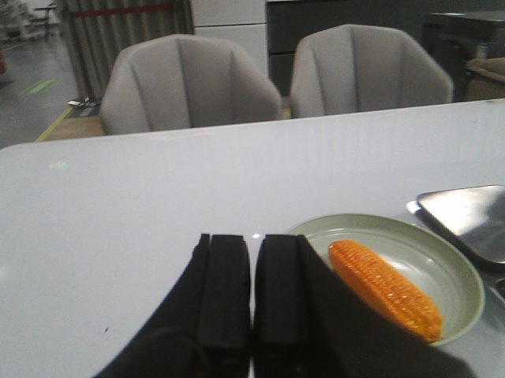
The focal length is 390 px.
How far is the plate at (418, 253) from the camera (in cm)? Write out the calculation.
Actual size ≈ 18.8 cm
Opposite edges: (336, 215), (476, 321)
Size in the image = √((476 − 336)² + (321 − 215)²) = 176 px
Distance from the camera = focal length × actual size ÷ size in the image = 390 × 18.8 ÷ 176 = 41.7 cm
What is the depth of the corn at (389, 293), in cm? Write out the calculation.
Actual size ≈ 13.1 cm
Opposite edges: (330, 244), (440, 335)
Size in the image = √((440 − 330)² + (335 − 244)²) = 143 px
Distance from the camera = focal length × actual size ÷ size in the image = 390 × 13.1 ÷ 143 = 35.7 cm
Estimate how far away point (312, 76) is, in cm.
116.2
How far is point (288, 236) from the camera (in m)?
0.108
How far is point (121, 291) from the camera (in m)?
0.413
